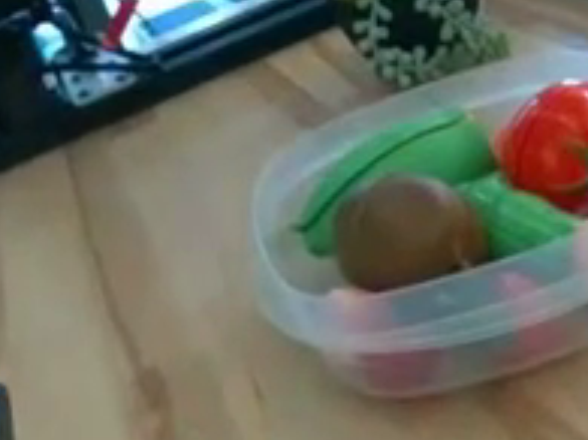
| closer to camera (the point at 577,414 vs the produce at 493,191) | point at 577,414 |
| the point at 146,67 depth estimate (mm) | 752 |
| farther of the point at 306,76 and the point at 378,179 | point at 306,76 |
